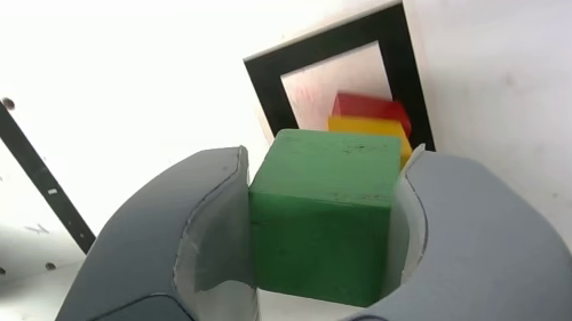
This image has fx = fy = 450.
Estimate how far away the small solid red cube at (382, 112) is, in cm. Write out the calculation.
True span ~ 4.6 cm
Edges: (335, 99), (409, 120)
Span in pixels = sqrt((409 - 335)**2 + (120 - 99)**2) = 77 px
Depth = focal length * true span / span in pixels = 450 * 4.6 / 77 = 26.9 cm
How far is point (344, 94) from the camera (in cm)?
28.1
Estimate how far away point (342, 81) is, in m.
0.278
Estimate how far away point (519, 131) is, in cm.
28.1
